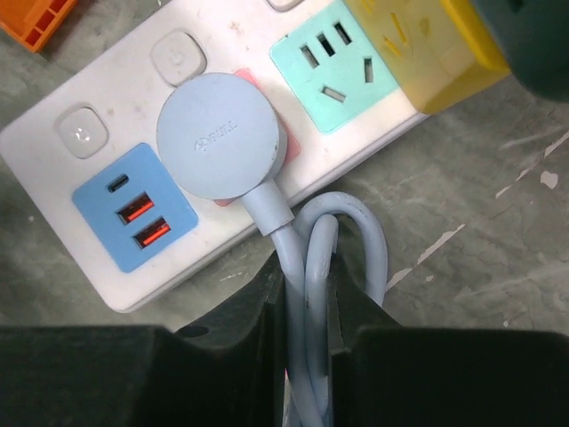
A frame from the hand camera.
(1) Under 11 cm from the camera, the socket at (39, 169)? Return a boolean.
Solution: false
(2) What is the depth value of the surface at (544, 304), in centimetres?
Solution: about 14.5 cm
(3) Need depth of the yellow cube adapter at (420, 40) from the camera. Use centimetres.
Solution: about 8.6 cm
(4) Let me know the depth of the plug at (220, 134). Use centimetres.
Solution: about 11.1 cm
